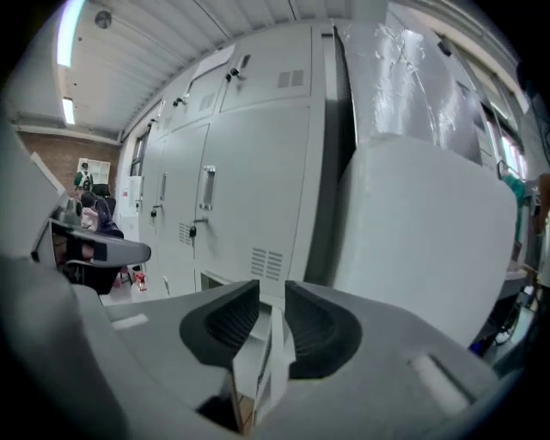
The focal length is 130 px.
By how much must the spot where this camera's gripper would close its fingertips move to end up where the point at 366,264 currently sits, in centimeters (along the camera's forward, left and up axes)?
(5.5, -14.7, -1.9)

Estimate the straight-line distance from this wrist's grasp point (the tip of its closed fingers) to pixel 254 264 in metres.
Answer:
0.180

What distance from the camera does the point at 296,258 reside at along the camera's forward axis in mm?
249

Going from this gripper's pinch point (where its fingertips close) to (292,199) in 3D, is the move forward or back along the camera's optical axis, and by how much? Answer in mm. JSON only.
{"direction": "forward", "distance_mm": 140}

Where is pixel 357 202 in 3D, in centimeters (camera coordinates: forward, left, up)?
(19.5, -14.5, 2.3)

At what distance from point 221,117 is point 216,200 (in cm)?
24.7

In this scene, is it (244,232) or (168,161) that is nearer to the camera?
(244,232)

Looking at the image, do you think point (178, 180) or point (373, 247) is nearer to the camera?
point (373, 247)

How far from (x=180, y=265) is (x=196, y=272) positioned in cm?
9.0

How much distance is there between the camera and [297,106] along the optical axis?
23.3cm

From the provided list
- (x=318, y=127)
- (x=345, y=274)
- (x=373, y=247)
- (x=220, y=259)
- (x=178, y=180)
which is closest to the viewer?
(x=373, y=247)

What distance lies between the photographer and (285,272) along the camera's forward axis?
25.7 cm

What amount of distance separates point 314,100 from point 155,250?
788 mm

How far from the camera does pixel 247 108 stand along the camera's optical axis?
10.78 inches

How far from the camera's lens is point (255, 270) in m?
0.276

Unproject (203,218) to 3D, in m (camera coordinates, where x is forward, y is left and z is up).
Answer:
(0.298, 0.171, -0.006)

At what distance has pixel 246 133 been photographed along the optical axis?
27.6 cm

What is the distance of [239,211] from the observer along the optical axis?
28.1 centimetres

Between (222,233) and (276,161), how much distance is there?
203 mm

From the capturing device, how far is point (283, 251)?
0.256m

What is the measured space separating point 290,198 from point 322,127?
162 mm

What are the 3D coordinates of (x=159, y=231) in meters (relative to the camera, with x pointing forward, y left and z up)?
(0.438, 0.473, -0.065)

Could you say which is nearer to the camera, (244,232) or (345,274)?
(345,274)

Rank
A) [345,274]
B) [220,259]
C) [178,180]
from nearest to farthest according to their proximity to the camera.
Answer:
[345,274] < [220,259] < [178,180]

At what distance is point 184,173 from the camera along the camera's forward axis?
36.2 cm

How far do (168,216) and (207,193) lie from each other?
0.247m

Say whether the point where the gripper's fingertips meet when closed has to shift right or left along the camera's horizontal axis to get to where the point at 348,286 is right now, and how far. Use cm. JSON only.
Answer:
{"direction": "right", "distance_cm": 12.9}
